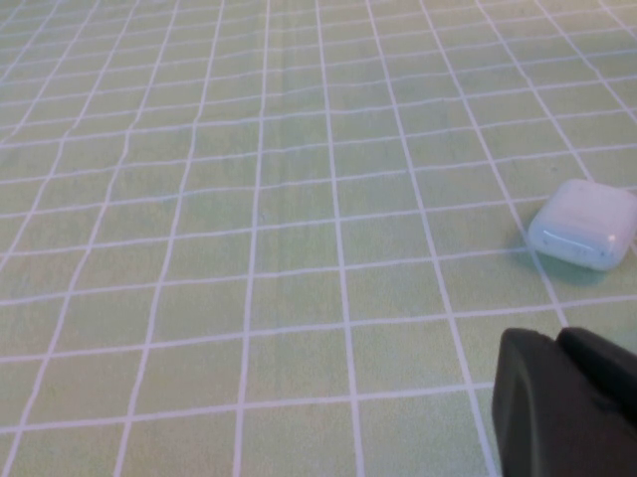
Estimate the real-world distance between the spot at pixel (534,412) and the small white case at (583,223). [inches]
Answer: 9.1 in
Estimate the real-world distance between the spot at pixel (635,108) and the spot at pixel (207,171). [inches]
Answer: 11.0 in
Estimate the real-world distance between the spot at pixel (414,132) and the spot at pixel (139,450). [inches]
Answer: 10.3 in
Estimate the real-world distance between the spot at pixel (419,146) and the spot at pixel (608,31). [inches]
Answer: 8.3 in
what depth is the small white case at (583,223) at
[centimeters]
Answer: 28.7 cm
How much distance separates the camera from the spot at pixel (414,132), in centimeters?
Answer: 40.1 cm
